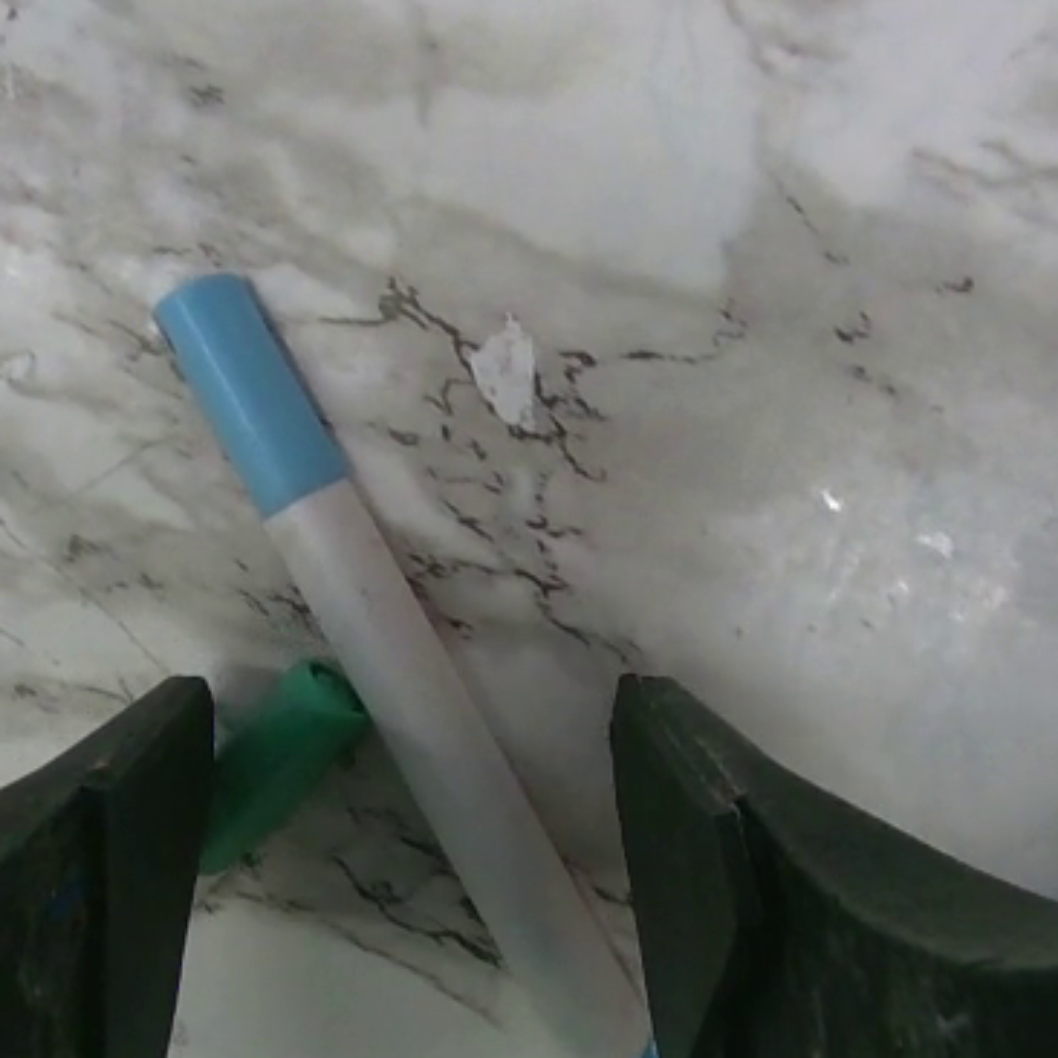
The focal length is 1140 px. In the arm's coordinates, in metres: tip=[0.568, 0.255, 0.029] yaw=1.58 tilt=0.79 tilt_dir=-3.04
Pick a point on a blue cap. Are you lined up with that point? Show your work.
Blue cap: at (238, 371)
Spot straight below the gripper: (413, 696)
Offset right in the image ≈ -0.022 m
Offset up in the image ≈ 0.042 m
Image right, in the arm's axes = (cos(yaw), sin(yaw)) = (cos(1.58), sin(1.58)) = (-0.009, 1.000)
Image up, in the arm's axes = (-sin(yaw), cos(yaw)) = (-1.000, -0.009)
Move = offset right × image right + offset up × image up = -0.022 × (-0.009, 1.000) + 0.042 × (-1.000, -0.009) = (-0.042, -0.022) m
Target = tip + move = (0.568, 0.255) + (-0.042, -0.022) = (0.526, 0.233) m
Distance to move = √((-0.042)² + (-0.022)²) = 0.047 m
Lined up (within 0.02 m)? 0.047 ≥ 0.02, so no
